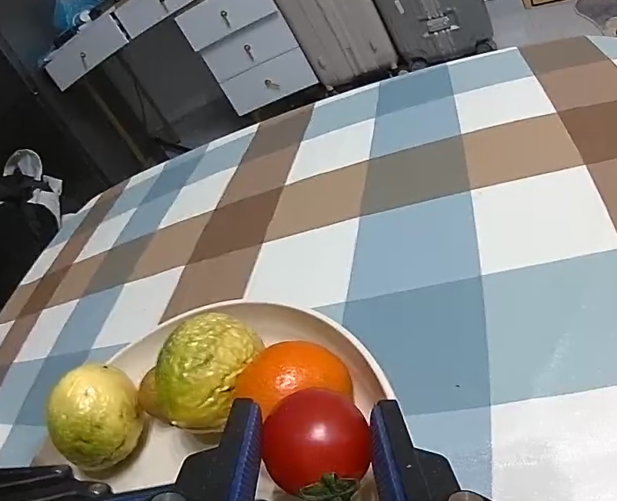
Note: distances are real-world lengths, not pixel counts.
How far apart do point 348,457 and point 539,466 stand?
6.7 centimetres

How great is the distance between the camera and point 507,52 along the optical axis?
0.360 metres

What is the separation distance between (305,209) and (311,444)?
211 mm

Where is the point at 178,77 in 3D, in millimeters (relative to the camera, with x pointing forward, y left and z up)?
(2158, 635, 863)

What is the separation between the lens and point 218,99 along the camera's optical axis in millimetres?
2215

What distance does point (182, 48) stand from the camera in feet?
6.714

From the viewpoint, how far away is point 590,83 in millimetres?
273

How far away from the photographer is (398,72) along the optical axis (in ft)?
5.194

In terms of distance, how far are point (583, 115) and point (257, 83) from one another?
62.87 inches

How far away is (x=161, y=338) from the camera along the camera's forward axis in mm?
230

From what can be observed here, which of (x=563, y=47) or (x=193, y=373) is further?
(x=563, y=47)

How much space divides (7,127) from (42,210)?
149.8cm

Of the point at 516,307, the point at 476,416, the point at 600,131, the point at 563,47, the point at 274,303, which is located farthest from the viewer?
the point at 563,47

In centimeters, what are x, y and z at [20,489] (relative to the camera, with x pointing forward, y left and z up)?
(12.5, 10.1, -7.9)

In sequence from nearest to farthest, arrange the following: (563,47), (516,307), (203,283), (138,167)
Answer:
(516,307) → (203,283) → (563,47) → (138,167)

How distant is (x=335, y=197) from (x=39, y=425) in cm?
25.5

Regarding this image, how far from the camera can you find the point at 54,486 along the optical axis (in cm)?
13.1

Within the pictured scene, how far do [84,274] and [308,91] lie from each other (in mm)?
1475

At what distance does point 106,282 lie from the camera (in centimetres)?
38.0

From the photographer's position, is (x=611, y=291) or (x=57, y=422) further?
(x=57, y=422)

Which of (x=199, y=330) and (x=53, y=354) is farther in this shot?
(x=53, y=354)

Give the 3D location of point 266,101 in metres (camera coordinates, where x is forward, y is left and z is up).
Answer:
(1.753, 0.160, 0.574)

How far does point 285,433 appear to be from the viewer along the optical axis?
117mm
